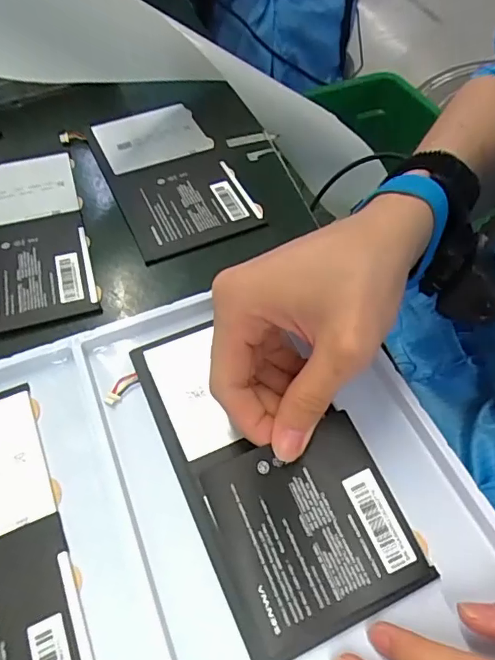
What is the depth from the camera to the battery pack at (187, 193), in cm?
38.3
